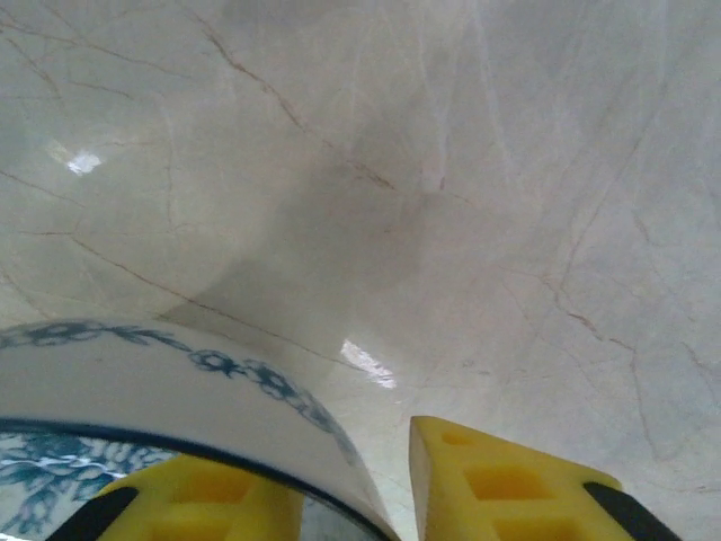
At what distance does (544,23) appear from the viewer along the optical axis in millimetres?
81

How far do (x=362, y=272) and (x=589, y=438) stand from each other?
0.340 feet

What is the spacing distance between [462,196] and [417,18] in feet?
0.121

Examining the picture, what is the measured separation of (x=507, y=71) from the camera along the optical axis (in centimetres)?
8.5

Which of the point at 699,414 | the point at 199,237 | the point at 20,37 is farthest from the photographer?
the point at 699,414

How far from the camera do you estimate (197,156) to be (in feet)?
0.292

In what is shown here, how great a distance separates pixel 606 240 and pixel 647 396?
0.063m

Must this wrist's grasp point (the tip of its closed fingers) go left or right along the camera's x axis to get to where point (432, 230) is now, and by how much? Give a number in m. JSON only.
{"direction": "right", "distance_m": 0.017}

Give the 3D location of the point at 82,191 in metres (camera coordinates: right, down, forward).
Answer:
(-0.056, -0.017, 0.091)

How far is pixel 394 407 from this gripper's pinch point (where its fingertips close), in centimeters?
4.0

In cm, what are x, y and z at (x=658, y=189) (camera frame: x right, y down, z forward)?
(7.0, -1.9, 10.1)

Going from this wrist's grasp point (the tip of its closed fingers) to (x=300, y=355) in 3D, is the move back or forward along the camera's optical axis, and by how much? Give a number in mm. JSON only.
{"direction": "forward", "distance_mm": 25}

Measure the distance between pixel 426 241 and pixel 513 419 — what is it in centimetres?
7.2

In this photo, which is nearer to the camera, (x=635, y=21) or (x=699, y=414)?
(x=635, y=21)

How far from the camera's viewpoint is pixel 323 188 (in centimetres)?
9.5

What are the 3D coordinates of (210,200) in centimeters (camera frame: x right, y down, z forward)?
(-3.1, -1.5, 9.4)

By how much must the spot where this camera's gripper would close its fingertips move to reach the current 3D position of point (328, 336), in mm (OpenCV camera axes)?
(-8, -18, 23)

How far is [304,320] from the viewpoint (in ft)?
0.368

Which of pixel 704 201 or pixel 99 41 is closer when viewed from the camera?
pixel 99 41

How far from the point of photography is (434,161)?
0.093 m

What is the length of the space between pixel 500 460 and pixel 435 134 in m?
0.062

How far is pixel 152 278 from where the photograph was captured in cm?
10.3

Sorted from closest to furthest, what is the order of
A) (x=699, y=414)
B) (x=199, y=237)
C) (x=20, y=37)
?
(x=20, y=37), (x=199, y=237), (x=699, y=414)

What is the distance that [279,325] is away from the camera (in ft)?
0.369

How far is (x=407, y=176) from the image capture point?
0.095 metres

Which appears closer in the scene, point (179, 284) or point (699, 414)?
point (179, 284)

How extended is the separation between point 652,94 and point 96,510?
121 mm
